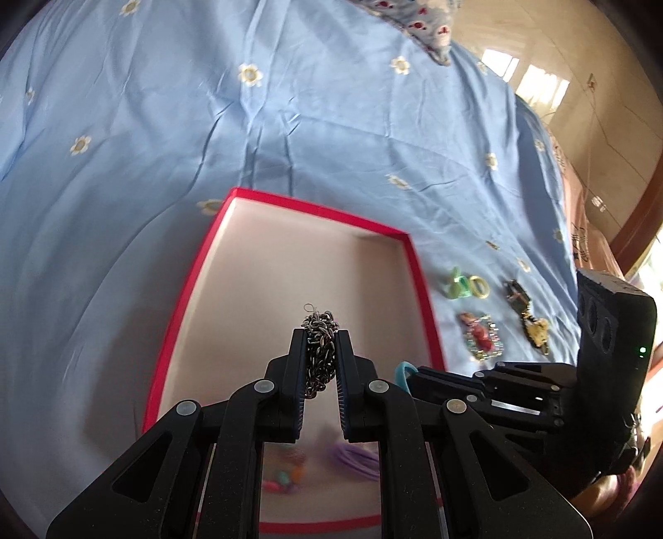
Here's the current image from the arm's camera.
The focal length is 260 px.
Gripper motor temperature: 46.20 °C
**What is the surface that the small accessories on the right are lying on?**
They are lying on a light blue cloth with small pale flowers on it.

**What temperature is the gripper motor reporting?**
The gripper motor is reporting 46.20 °C.

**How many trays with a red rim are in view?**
There is one tray with a red rim.

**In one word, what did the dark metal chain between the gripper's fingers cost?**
Unknown

**From the camera's point of view, is the blue flowered sheet located at 165,124 more than 70 centimeters away? (yes/no)**
no

